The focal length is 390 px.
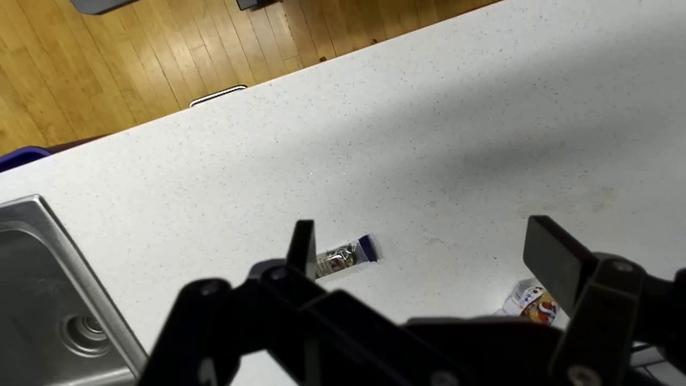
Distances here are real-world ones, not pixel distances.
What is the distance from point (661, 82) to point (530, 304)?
33.8 centimetres

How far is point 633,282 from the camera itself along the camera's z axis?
0.104m

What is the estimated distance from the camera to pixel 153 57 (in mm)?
1345

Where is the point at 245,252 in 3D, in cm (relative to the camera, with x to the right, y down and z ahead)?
(-15.5, 9.7, 59.8)

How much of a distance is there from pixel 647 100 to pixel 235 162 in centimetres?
55.3

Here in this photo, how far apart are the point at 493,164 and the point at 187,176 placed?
42.9 cm

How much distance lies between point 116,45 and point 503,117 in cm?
134.1

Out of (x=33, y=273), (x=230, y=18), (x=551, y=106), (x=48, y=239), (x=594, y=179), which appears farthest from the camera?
(x=230, y=18)

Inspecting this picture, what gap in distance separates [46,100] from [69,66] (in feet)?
0.531

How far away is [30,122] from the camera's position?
1.428 m

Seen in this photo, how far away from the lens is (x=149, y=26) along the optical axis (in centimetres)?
130.9

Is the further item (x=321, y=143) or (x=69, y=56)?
(x=69, y=56)

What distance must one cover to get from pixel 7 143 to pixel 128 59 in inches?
23.28

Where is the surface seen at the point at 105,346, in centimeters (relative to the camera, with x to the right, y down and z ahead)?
(-51.9, 34.0, 84.2)

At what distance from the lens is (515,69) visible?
1.630ft

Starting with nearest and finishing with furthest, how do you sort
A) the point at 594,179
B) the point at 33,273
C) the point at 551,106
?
1. the point at 551,106
2. the point at 594,179
3. the point at 33,273

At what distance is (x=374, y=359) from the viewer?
75 mm

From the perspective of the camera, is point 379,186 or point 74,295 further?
point 74,295

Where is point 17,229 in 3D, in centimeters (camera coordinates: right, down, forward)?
(-49.9, 6.3, 59.5)

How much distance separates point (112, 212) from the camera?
57.8 centimetres

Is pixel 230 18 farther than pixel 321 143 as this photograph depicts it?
Yes

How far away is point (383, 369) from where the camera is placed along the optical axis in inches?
2.90

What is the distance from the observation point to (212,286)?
108 millimetres
